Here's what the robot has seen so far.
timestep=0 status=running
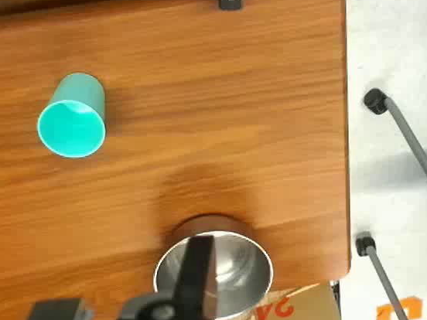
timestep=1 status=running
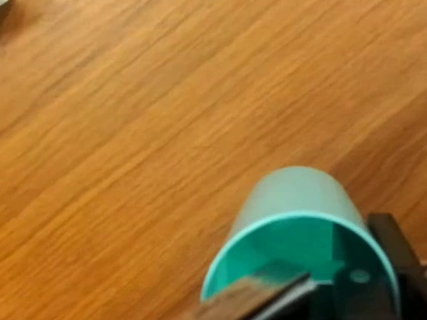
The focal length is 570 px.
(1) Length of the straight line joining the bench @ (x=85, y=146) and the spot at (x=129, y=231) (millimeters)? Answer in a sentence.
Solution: The real-world distance between the bench @ (x=85, y=146) and the spot at (x=129, y=231) is approximately 44 millimeters.
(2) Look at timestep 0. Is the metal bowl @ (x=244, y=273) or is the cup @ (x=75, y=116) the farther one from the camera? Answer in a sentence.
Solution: Between the metal bowl @ (x=244, y=273) and the cup @ (x=75, y=116), the object deeper in the scene is the metal bowl.
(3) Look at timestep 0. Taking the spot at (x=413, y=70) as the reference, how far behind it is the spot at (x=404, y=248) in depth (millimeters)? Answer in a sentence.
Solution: The spot at (x=404, y=248) sits deeper in the scene than the spot at (x=413, y=70), by 266 millimeters.
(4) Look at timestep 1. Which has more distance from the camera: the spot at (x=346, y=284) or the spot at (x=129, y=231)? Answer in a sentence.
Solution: Of the spot at (x=129, y=231) and the spot at (x=346, y=284), the more distant from the viewpoint is the spot at (x=129, y=231).
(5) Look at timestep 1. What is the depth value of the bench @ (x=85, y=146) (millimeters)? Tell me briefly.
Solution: The bench @ (x=85, y=146) appears at a camera distance of 258 millimeters.
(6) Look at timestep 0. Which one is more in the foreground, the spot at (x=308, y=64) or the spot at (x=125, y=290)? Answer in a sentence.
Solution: Of the spot at (x=125, y=290) and the spot at (x=308, y=64), the one nearer the lens is the spot at (x=308, y=64).
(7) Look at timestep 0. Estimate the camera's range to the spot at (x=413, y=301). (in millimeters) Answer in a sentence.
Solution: Along the camera's viewing axis, the spot at (x=413, y=301) is 1606 millimeters out.
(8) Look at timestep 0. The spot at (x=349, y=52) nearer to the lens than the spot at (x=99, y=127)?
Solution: no
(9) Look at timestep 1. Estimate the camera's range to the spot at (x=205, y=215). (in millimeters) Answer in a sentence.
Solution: The range from the camera to the spot at (x=205, y=215) is 263 millimeters.
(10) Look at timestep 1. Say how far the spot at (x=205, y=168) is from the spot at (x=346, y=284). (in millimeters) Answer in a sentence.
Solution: As the crow flies, the spot at (x=205, y=168) to the spot at (x=346, y=284) is 141 millimeters.
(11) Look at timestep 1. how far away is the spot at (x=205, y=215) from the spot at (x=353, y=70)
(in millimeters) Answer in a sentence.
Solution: The Euclidean distance from the spot at (x=353, y=70) to the spot at (x=205, y=215) measures 93 millimeters.
